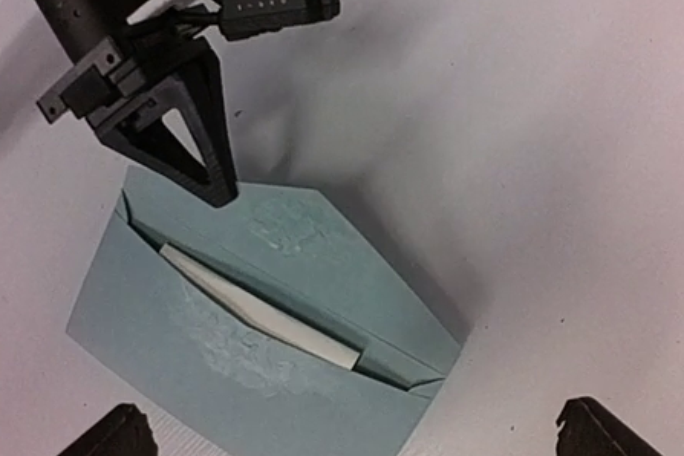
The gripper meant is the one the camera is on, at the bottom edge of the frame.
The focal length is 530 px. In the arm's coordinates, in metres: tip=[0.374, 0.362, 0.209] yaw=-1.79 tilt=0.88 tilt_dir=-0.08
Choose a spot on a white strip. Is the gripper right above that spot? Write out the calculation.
White strip: pixel (227, 293)
Spot straight below the gripper: (420, 402)
Error right in the picture ≈ -0.118 m
Error up in the picture ≈ 0.069 m
Picture right, in the arm's axes = (cos(yaw), sin(yaw)) = (cos(-1.79), sin(-1.79)) = (-0.217, -0.976)
Picture up, in the arm's axes = (-sin(yaw), cos(yaw)) = (0.976, -0.217)
Move = error right × picture right + error up × picture up = -0.118 × (-0.217, -0.976) + 0.069 × (0.976, -0.217) = (0.093, 0.100) m
New position = tip + move = (0.374, 0.362) + (0.093, 0.100) = (0.467, 0.462) m
Distance to move = √(0.093² + 0.100²) = 0.137 m
Lined up (within 0.02 m)? 0.137 ≥ 0.02, so no
